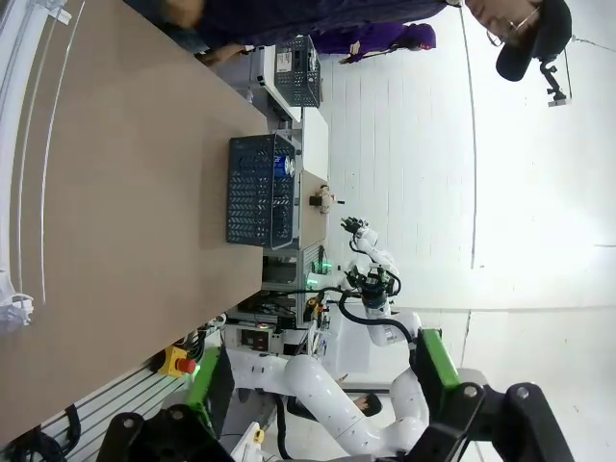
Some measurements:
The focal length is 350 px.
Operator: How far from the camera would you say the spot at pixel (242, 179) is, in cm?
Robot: around 84.8 cm
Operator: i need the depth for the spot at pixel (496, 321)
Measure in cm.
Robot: around 411.4 cm
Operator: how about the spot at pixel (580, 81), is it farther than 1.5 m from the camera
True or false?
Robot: true
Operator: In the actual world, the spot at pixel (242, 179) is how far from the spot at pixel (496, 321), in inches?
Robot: around 169.9 in
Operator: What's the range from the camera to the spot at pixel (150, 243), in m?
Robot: around 0.569 m
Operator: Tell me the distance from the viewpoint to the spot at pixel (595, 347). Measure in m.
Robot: around 3.699 m
